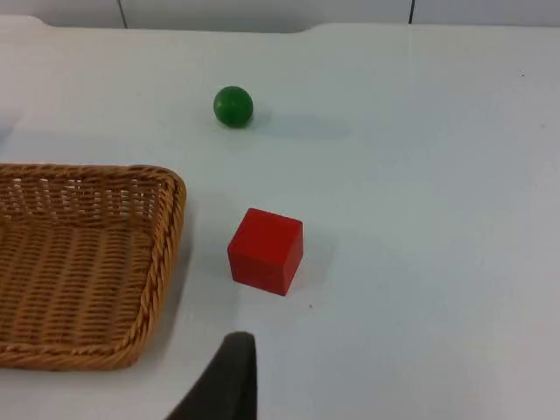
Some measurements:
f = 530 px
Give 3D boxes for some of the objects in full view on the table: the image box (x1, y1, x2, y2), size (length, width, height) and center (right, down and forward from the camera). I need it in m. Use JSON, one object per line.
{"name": "red cube", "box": [228, 208, 303, 296], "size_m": [0.052, 0.049, 0.049], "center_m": [-0.009, 0.039, 0.453]}

